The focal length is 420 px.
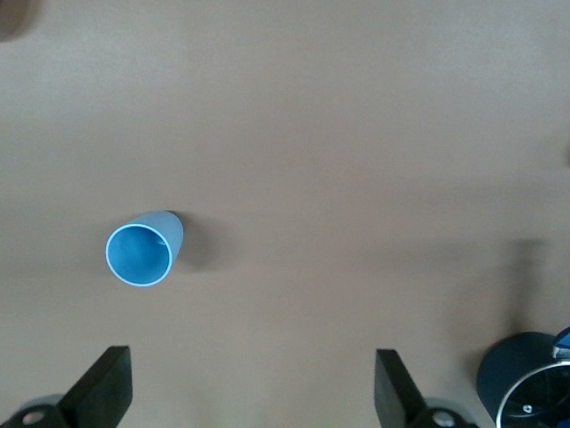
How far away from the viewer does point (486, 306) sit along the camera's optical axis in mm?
611

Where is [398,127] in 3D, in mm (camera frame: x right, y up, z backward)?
(149, 114, -544)

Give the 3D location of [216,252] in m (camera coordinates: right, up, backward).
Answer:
(-0.097, -0.055, -0.593)

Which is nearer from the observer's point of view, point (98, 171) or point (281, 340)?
point (98, 171)

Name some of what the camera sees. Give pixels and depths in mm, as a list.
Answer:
- blue cup [140, 253]: 546 mm

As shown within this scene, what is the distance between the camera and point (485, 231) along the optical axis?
0.581 meters

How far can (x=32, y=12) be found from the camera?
512 mm

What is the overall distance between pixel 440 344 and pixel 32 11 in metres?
0.725

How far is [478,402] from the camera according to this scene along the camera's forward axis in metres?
0.658

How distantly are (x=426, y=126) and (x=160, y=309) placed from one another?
0.459m

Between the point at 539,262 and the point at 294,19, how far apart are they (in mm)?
478

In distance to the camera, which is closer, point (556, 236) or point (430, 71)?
point (430, 71)

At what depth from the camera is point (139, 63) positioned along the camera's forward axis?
52.6 centimetres

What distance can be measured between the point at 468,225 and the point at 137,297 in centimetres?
48.8

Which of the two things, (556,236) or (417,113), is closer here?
(417,113)

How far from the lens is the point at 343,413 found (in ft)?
2.184

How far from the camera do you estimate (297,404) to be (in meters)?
0.662

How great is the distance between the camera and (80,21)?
1.686 ft
